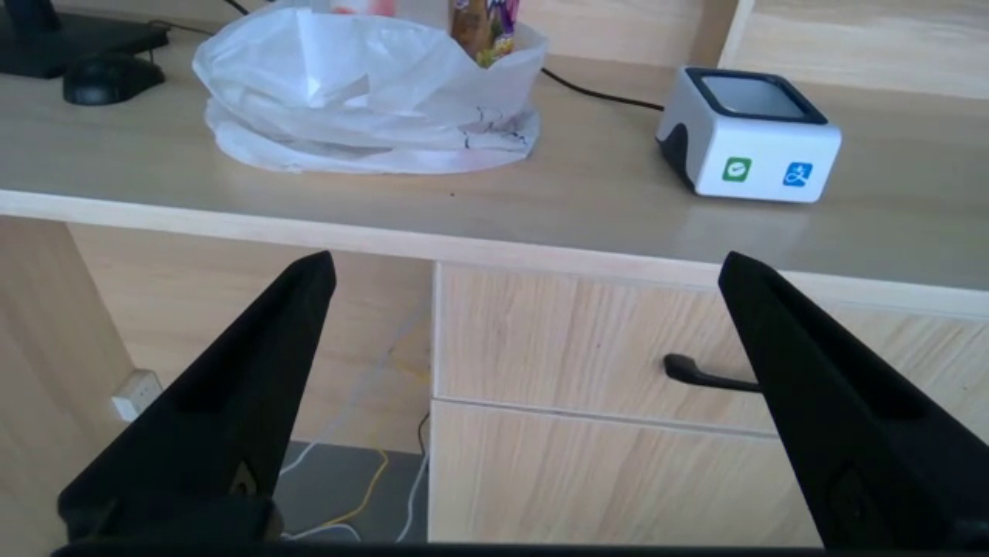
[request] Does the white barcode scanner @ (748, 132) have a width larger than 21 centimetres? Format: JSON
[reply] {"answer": false}
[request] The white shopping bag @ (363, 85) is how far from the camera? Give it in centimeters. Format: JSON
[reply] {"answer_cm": 27.0}
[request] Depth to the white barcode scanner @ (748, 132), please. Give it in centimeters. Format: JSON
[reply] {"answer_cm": 34.6}
